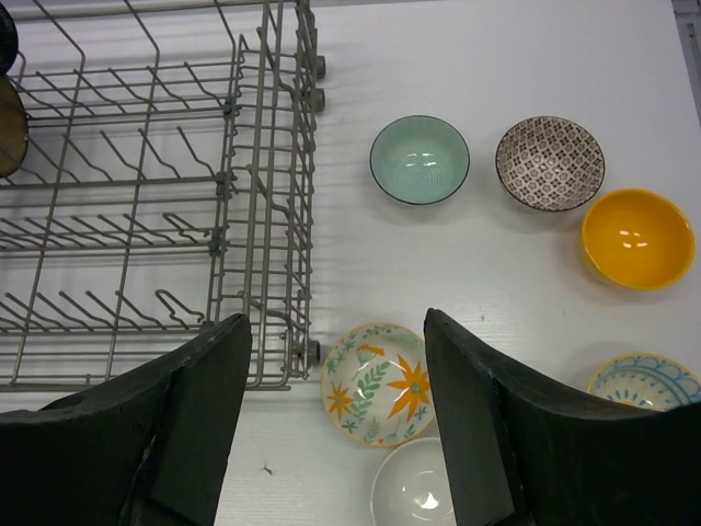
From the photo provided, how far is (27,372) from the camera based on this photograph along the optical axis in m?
0.50

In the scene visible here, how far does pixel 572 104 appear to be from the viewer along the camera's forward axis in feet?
1.81

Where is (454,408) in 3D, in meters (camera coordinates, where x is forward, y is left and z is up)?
(0.108, -0.025, -0.036)

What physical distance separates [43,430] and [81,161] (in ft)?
2.03

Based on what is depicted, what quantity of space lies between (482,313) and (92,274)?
1.529 ft

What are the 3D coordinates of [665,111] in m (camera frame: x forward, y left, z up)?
(0.540, -0.395, 0.195)

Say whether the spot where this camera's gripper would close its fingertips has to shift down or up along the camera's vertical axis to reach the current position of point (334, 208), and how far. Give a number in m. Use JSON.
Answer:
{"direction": "up", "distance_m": 0.090}

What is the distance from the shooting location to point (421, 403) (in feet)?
1.45

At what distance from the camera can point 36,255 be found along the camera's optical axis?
0.53 meters

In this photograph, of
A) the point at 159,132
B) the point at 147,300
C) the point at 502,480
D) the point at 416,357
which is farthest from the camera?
the point at 159,132

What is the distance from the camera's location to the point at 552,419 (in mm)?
59

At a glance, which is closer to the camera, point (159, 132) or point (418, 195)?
point (418, 195)

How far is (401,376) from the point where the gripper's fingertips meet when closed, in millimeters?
338

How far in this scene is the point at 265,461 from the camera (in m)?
0.47

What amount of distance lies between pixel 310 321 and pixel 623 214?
14.57 inches

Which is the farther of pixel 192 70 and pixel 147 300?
pixel 192 70

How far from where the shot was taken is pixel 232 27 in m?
0.61

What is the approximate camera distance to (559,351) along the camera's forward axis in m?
0.47

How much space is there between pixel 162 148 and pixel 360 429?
42.4cm

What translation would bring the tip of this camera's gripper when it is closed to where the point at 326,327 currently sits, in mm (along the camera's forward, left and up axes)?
(347, 24, -51)

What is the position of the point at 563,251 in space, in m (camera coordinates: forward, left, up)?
(0.502, -0.246, 0.017)

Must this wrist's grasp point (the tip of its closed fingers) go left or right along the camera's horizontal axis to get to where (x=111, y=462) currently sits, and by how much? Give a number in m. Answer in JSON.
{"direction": "left", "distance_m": 0.031}

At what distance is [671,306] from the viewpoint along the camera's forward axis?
476 millimetres

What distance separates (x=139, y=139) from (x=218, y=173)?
12.9cm

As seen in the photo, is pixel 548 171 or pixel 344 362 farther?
pixel 548 171

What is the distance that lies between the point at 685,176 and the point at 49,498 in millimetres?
650

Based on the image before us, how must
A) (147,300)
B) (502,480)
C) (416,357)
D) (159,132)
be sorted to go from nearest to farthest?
(502,480)
(416,357)
(147,300)
(159,132)
